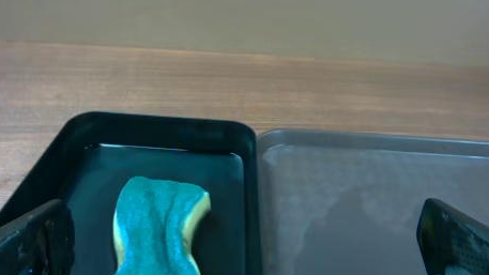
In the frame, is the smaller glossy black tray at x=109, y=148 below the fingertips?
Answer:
Nope
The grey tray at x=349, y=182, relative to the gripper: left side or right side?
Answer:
Right
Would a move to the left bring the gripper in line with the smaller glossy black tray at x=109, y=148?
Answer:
Yep
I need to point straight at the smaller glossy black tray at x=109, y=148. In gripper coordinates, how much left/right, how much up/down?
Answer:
Left: 14.3 cm / down: 13.5 cm
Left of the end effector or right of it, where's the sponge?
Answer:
Left
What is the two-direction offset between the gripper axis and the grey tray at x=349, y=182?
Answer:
Right: 10.5 cm / down: 16.3 cm
